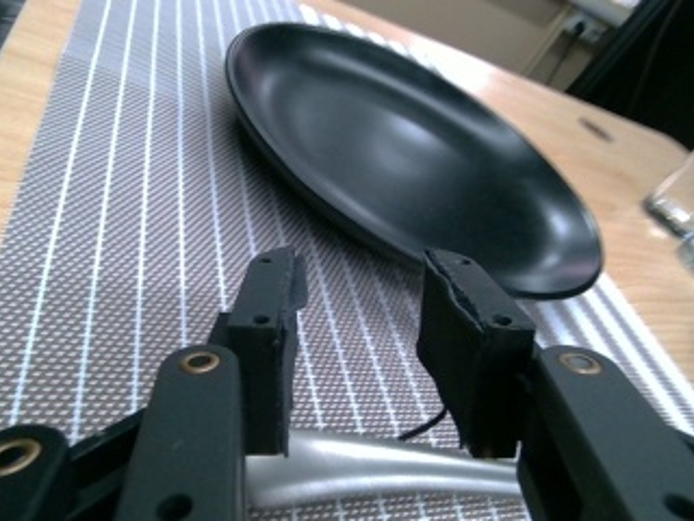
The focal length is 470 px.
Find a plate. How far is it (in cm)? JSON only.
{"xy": [400, 157], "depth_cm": 26.4}
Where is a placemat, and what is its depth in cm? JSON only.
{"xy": [150, 209], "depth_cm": 16.6}
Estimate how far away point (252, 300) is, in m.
0.082
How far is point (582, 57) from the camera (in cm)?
188.7
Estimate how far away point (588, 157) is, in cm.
44.9
